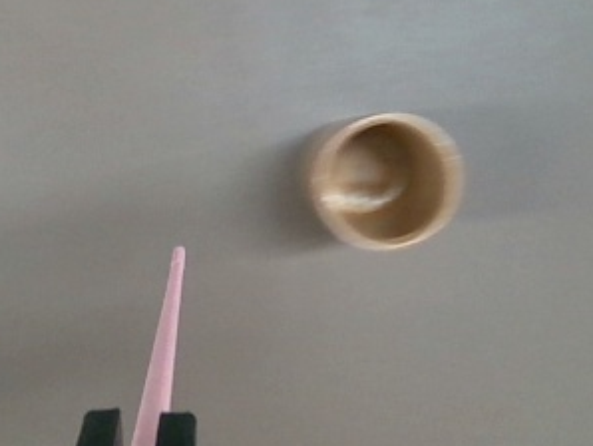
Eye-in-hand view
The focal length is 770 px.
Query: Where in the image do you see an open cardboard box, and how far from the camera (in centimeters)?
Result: I can't find the open cardboard box in this picture.
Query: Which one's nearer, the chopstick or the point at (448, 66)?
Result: The chopstick.
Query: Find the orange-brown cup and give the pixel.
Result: (385, 182)
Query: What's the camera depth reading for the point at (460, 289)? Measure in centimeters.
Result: 59.3 centimeters.
